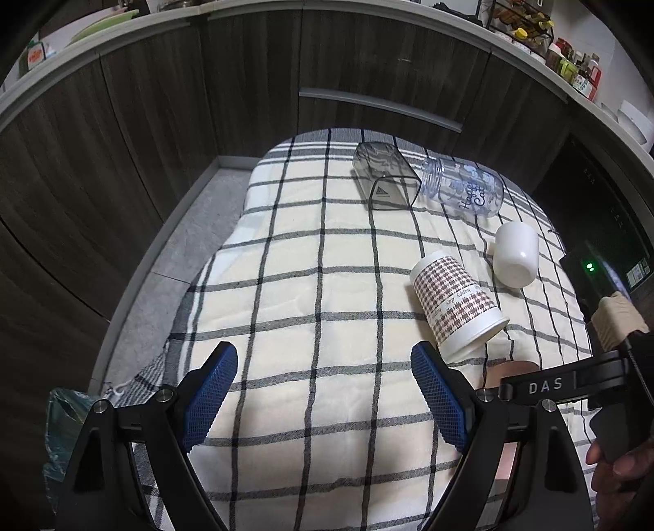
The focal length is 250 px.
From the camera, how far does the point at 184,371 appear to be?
18.8cm

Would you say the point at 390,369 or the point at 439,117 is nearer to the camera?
the point at 390,369

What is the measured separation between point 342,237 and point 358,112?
70.3 centimetres

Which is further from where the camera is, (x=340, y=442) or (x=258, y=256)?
(x=258, y=256)

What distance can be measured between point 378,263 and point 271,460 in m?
0.218

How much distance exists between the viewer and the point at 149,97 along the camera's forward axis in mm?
458

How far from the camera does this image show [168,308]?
0.711 metres

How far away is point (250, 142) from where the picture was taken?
914 millimetres

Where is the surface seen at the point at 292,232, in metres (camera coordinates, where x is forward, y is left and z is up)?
(0.277, 0.036, 0.050)

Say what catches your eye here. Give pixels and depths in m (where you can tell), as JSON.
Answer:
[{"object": "grey floor strip", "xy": [175, 253], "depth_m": 0.822}, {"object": "grey see-through cup", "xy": [384, 175]}, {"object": "houndstooth paper cup", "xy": [455, 304], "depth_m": 0.185}, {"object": "cloth", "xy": [306, 253], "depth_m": 0.265}, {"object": "white cup", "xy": [516, 254], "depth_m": 0.227}, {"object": "clear printed jar", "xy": [465, 188]}]

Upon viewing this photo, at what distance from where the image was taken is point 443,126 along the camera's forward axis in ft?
2.258

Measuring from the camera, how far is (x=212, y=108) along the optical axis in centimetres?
77.8

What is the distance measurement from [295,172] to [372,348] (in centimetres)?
25.9

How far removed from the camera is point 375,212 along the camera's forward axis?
1.008 ft

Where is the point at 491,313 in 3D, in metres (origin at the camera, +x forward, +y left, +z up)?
(0.167, -0.134, -0.029)

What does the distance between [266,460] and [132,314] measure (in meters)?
0.804

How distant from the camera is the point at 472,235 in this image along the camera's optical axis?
1.001 ft

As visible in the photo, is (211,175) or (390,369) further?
(211,175)
